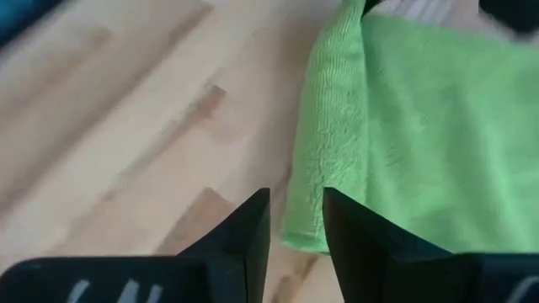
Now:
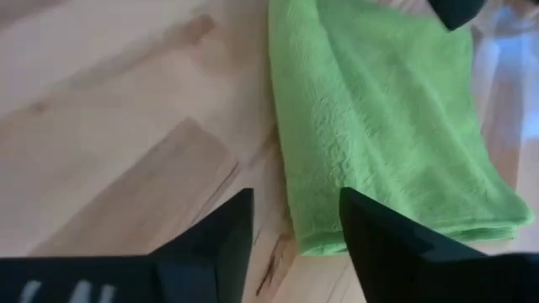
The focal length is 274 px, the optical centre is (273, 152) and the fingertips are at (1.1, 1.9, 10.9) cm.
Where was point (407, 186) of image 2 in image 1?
[413, 219]
